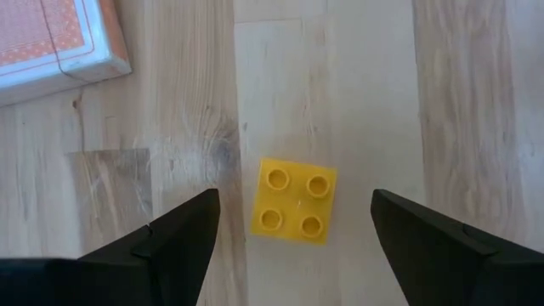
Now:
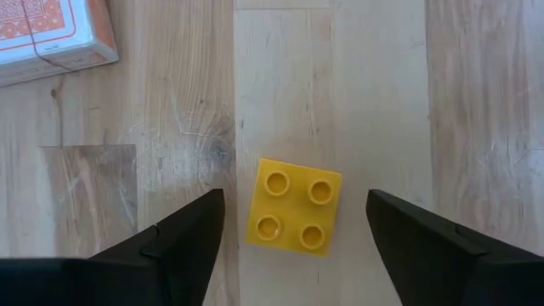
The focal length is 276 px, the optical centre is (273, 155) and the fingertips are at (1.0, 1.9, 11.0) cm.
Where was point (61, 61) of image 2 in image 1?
[82, 75]
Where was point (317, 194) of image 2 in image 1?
[314, 188]
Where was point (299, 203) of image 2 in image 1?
[298, 196]
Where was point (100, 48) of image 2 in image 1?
[115, 62]
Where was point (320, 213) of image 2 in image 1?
[317, 205]
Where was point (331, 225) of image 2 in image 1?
[328, 216]
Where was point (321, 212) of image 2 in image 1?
[319, 204]
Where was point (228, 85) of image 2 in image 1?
[231, 91]
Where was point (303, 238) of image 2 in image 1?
[302, 228]
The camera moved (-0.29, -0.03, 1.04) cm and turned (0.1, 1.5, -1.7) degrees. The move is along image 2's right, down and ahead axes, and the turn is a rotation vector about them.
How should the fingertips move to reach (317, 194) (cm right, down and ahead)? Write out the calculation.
Same point in image 1: (314, 188)
Lens distortion: small
With the camera's turn undone = (314, 188) rotated by (-0.1, -1.5, 1.7) degrees = (306, 189)
Parallax in x = 306 - 317 = -11 px
Pixels from centre = 306 - 273 = 33 px
Depth = (focal length · move right - pixels from centre · move ahead) / parallax = (276 · (-0.29) - 33 · 1.04) / (-11) = (-80.04 - 34.32) / (-11) = -114.36 / (-11) = 10.4 cm
Right of the camera = (x - centre x) · depth / focal length = (317 - 273) · 10.4 / 276 = 1.7 cm
Down from the camera = (y - centre y) · depth / focal length = (194 - 155) · 10.4 / 276 = 1.5 cm
From the fingertips = (right, down, depth) - fingertips = (1.7, 1.5, 10.4) - (1.0, 1.9, 11.0) = (0.7, -0.4, -0.6) cm
If I closed now, would that point be between the fingertips? yes
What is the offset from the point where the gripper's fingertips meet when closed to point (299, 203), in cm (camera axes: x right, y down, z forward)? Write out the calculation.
Same point in image 1: (298, 196)
Lens distortion: small
With the camera's turn undone = (298, 196) rotated by (-0.1, -1.5, 1.7) degrees = (290, 197)
Parallax in x = 290 - 299 = -9 px, too small to triangulate
Estimated depth ≈ 10.1 cm
Right of the camera = (x - centre x) · depth / focal length = (299 - 273) · 10.1 / 276 = 1.0 cm
Down from the camera = (y - centre y) · depth / focal length = (203 - 155) · 10.1 / 276 = 1.8 cm
From the fingertips = (right, down, depth) - fingertips = (1.0, 1.8, 10.1) - (1.0, 1.9, 11.0) = (0.0, -0.1, -0.9) cm
If I closed now, would that point be between the fingertips? yes
